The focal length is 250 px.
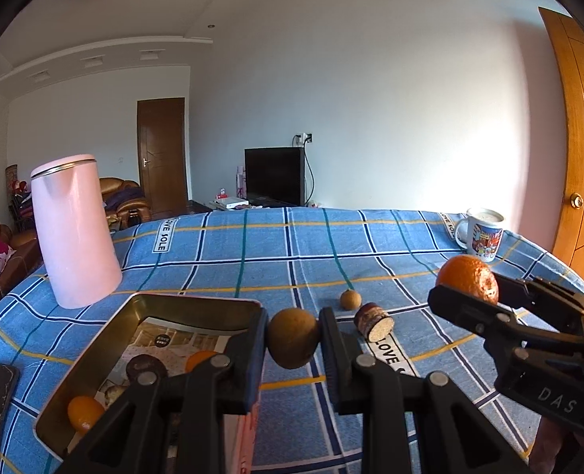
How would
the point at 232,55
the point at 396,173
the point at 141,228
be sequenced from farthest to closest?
the point at 232,55 > the point at 396,173 > the point at 141,228

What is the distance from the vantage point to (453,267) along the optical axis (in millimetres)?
119

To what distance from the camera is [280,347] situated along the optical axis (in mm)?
97

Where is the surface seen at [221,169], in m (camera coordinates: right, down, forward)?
(-0.920, -0.883, 3.006)

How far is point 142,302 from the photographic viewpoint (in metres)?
0.23

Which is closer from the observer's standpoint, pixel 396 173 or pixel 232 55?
pixel 396 173

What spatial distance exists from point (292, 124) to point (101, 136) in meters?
3.26

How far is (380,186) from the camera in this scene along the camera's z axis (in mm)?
1370

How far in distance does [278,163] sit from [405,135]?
956mm

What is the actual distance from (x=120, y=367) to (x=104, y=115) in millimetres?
4353

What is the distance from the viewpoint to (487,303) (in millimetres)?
87

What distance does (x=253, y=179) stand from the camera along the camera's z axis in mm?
2103

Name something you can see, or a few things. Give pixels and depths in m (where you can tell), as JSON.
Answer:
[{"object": "tiny brown fruit", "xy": [350, 299], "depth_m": 0.273}, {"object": "mug", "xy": [481, 234], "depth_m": 0.381}, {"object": "small brown fruit", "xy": [293, 338], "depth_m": 0.098}, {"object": "pink kettle", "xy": [74, 231]}, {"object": "blue checked cloth", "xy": [259, 255], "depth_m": 0.398}, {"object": "tin box", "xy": [196, 305], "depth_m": 0.224}]

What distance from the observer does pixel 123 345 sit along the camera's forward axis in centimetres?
18.8

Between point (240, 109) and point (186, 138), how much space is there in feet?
6.70

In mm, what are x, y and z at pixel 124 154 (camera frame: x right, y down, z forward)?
(-2745, -1414, 3141)

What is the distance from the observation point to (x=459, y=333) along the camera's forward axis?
0.22 m
